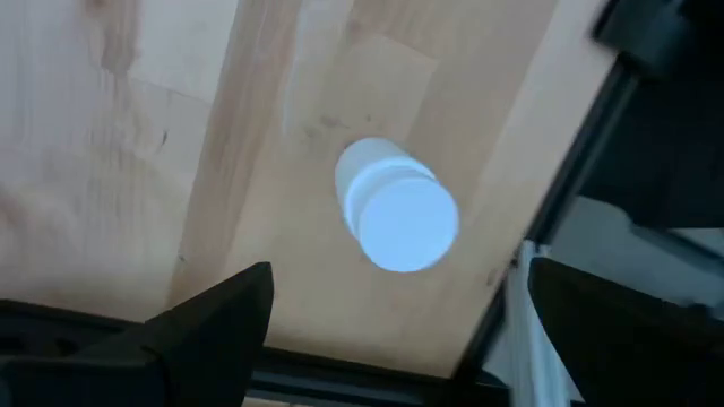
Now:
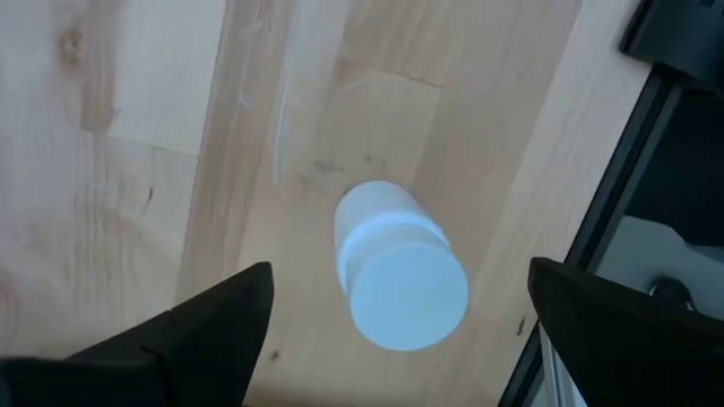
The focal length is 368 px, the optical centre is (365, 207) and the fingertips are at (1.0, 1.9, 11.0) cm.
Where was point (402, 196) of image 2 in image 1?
[397, 149]
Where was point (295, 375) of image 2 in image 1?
[290, 319]
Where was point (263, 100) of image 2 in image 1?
[277, 53]
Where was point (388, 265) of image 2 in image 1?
[393, 196]
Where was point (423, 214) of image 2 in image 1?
[419, 162]
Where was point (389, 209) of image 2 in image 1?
[391, 155]
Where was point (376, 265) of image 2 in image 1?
[382, 197]
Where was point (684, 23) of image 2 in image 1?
[646, 18]
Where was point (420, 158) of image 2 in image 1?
[413, 120]
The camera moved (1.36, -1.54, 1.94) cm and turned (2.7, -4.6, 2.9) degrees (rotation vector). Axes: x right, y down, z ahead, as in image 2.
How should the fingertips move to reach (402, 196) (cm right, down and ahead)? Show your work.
In image 1: (397, 149)
Lens distortion: small
Corrected for the turn = (397, 149) rotated by (-2.7, 4.6, -2.9) degrees = (424, 164)
Disparity in y = 164 - 196 = -32 px
Pixels from centre = 164 - 207 = -43 px
Depth = (focal length · move down - pixels from centre · move ahead) / disparity = (368 · (-1.54) - (-43) · 1.94) / (-32) = (-566.72 - (-83.42)) / (-32) = -483.3 / (-32) = 15.1 cm
Right of the camera = (x - centre x) · depth / focal length = (402 - 365) · 15.1 / 368 = 1.5 cm
Down from the camera = (y - centre y) · depth / focal length = (196 - 207) · 15.1 / 368 = -0.5 cm
Offset = (right, down, depth) - fingertips = (1.5, -0.5, 15.1) - (1.0, 1.9, 11.0) = (0.5, -2.4, 4.1) cm
Between the fingers? no
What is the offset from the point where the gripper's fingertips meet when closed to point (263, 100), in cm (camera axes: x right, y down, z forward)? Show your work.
In image 1: (277, 53)
Lens distortion: small
Corrected for the turn = (277, 53) rotated by (-2.7, 4.6, -2.9) degrees = (302, 79)
Disparity in x = 302 - 263 = 39 px
Pixels from centre = 302 - 365 = -63 px
Depth = (focal length · move right - pixels from centre · move ahead) / disparity = (368 · 1.36 - (-63) · 1.94) / 39 = (500.48 - (-122.22)) / 39 = 622.7 / 39 = 16.0 cm
Right of the camera = (x - centre x) · depth / focal length = (263 - 365) · 16.0 / 368 = -4.4 cm
Down from the camera = (y - centre y) · depth / focal length = (100 - 207) · 16.0 / 368 = -4.7 cm
Offset = (right, down, depth) - fingertips = (-4.4, -4.7, 16.0) - (1.0, 1.9, 11.0) = (-5.4, -6.6, 5.0) cm
Between the fingers? no
